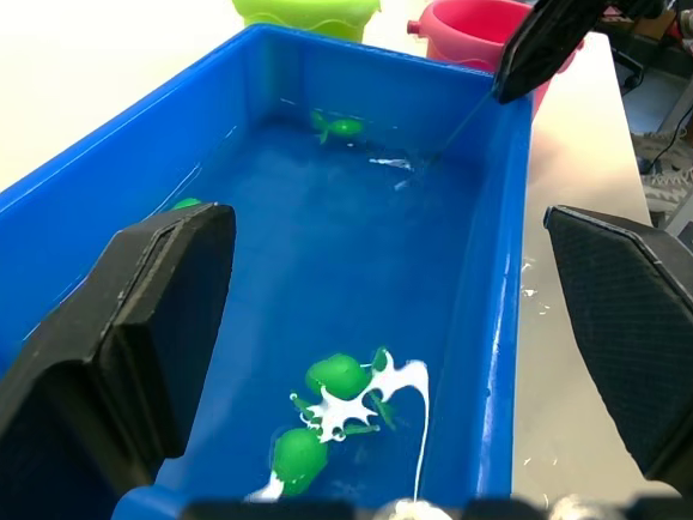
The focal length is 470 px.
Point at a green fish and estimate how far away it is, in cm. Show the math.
Position in the image: (346, 130)
Edges: (314, 126), (358, 135)
Size in pixels = √((358 - 314)² + (135 - 126)²) = 45 px
Physical size ≈ 3.3 cm
Distance from the camera = focal length × physical size / size in pixels = 470 × 3.3 / 45 = 34.5 cm
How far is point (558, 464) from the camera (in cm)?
17.9
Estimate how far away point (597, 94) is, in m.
0.489
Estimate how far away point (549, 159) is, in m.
0.382
